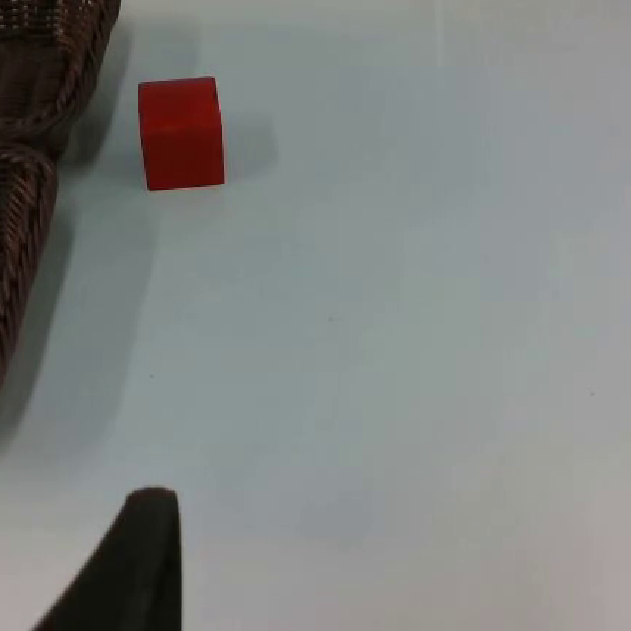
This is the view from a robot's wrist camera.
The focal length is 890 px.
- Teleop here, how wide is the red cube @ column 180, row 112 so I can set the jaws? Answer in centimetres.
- 4.8 centimeters
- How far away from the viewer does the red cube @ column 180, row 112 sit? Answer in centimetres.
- 54.6 centimeters
